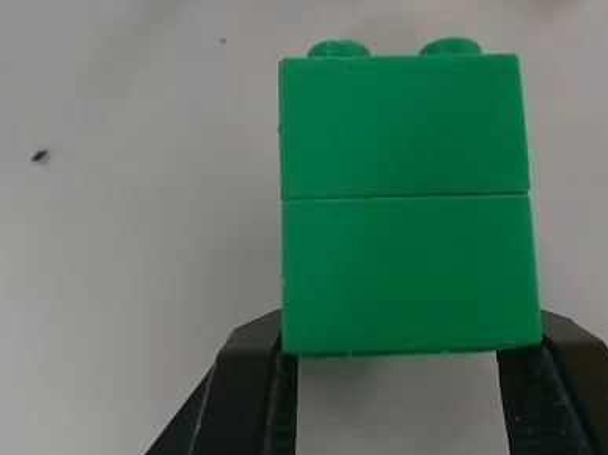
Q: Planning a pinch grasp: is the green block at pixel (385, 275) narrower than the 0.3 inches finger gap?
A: No.
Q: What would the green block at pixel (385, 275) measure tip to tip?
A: 1.2 inches.
